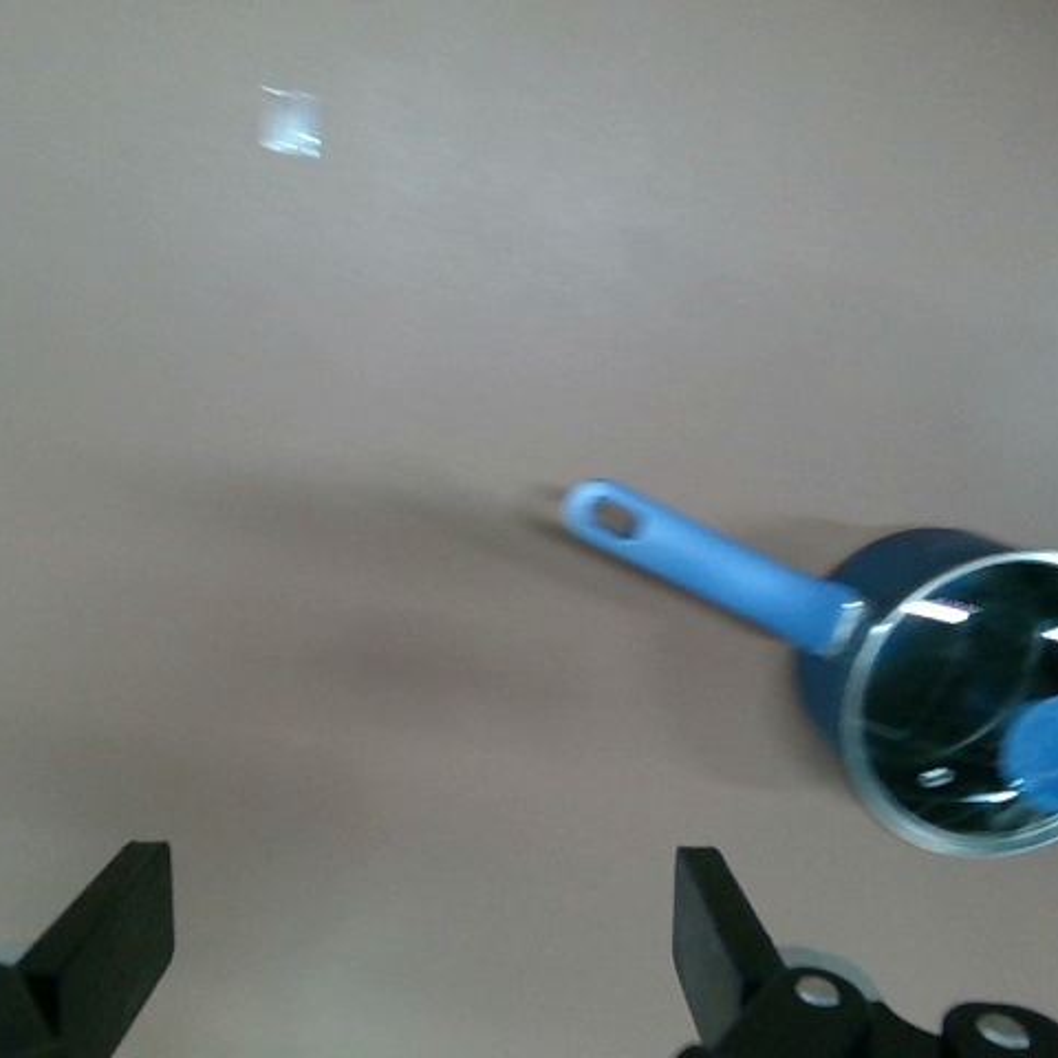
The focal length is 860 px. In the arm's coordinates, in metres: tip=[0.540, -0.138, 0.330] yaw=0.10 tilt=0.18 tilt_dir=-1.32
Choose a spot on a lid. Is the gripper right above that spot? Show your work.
Lid: at (1006, 710)
Spot straight below the gripper: (446, 495)
Offset right in the picture ≈ 0.295 m
Offset up in the picture ≈ -0.108 m
Picture right, in the arm's axes = (cos(yaw), sin(yaw)) = (cos(0.10), sin(0.10)) = (0.995, 0.100)
Picture up, in the arm's axes = (-sin(yaw), cos(yaw)) = (-0.100, 0.995)
Move = offset right * picture right + offset up * picture up = 0.295 * (0.995, 0.100) + (-0.108) * (-0.100, 0.995) = (0.304, -0.078) m
New position = tip + move = (0.540, -0.138) + (0.304, -0.078) = (0.844, -0.216) m
Distance to move = sqrt(0.304^2 + (-0.078)^2) = 0.314 m
Lined up (within 0.02 m)? 0.314 >= 0.02, so no
